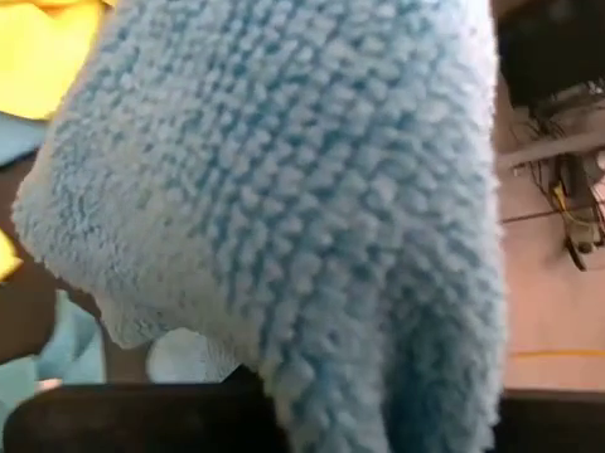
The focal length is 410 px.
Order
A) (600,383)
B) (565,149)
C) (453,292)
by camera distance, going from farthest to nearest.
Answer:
(600,383) → (565,149) → (453,292)

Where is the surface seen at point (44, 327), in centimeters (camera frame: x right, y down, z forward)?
(-21.3, 8.4, 33.2)

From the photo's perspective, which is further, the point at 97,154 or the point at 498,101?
the point at 498,101

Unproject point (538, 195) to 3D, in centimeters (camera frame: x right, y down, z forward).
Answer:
(138.8, -18.1, 239.3)

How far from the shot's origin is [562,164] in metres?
2.434

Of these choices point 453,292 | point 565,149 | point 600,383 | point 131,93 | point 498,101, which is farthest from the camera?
point 600,383

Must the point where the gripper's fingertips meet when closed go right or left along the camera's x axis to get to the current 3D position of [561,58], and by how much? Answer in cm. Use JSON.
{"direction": "right", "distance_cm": 124.6}

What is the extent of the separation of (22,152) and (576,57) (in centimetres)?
232.5

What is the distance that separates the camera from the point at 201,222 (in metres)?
0.065

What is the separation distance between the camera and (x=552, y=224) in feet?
8.102

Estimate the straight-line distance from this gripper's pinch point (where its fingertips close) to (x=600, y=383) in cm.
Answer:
332.8

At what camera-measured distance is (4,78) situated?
0.309 metres

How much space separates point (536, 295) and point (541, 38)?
136.0 centimetres

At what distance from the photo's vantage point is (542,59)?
6.676 ft

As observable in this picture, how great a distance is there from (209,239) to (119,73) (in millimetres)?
37

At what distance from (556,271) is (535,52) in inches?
49.73

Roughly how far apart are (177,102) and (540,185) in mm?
2740

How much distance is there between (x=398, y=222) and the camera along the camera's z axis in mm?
53

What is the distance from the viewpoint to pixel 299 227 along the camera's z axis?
5.7cm

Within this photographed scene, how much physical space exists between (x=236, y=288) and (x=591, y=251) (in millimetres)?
3031

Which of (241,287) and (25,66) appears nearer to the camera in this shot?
(241,287)

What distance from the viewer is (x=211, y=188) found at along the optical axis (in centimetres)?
6.4

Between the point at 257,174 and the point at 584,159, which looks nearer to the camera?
the point at 257,174

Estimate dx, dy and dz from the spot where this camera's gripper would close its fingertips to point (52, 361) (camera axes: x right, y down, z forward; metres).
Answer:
(-0.204, 0.086, 0.202)

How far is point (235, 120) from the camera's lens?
0.063 metres

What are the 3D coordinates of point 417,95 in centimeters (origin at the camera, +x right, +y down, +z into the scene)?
(1.5, -1.7, 5.4)

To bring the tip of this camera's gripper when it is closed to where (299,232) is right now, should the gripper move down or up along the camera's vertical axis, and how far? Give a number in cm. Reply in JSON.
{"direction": "up", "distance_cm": 1.8}
